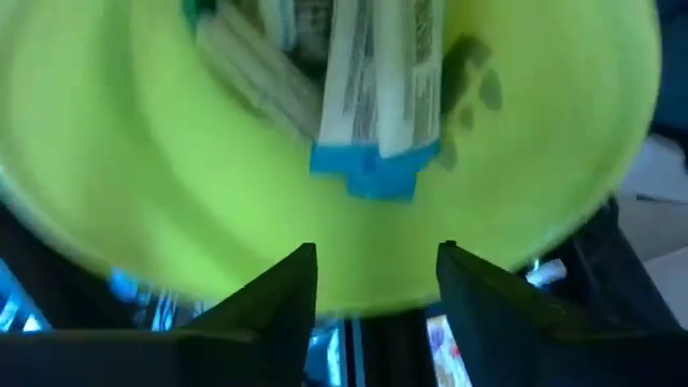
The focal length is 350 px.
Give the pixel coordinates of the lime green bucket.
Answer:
[161, 203]

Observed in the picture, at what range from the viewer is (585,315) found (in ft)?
0.21

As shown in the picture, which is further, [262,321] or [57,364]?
[262,321]

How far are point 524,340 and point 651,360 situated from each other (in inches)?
0.98

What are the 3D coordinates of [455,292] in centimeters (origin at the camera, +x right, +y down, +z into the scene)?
(2.9, 2.5, 9.2)

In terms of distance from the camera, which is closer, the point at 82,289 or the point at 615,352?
the point at 615,352

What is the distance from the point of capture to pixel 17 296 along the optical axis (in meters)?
0.18

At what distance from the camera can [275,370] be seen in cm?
6.6

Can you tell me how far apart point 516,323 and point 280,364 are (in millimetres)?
46

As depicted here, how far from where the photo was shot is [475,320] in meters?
0.08

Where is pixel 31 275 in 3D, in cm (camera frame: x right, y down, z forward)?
(-16.9, 4.2, 18.4)

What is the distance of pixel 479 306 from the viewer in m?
0.08

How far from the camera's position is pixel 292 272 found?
8.3 centimetres

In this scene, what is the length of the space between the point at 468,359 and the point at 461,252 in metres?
0.03

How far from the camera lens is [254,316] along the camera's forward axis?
6.3 centimetres

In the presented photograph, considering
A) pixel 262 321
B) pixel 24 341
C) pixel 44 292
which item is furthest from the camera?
pixel 44 292

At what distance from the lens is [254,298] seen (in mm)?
70

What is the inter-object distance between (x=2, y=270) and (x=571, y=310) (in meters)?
0.24
